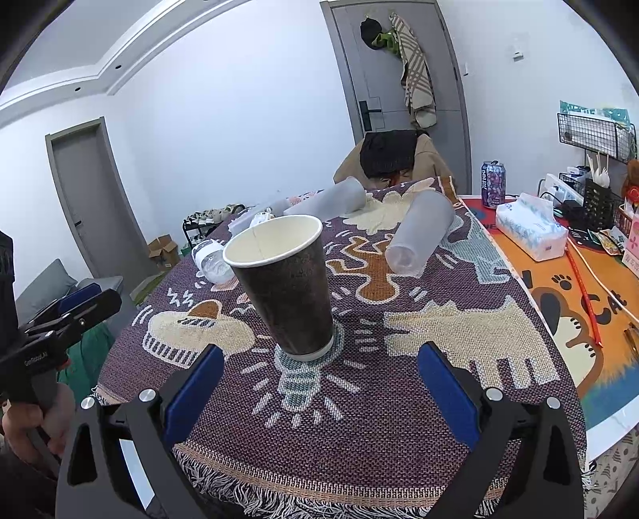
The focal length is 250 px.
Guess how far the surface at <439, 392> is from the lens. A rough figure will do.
0.09 metres
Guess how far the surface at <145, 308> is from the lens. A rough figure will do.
0.39 metres
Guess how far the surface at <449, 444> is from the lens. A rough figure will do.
0.14 metres
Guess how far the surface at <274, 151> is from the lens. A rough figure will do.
1.79 metres
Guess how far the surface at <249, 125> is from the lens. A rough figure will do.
1.68 metres
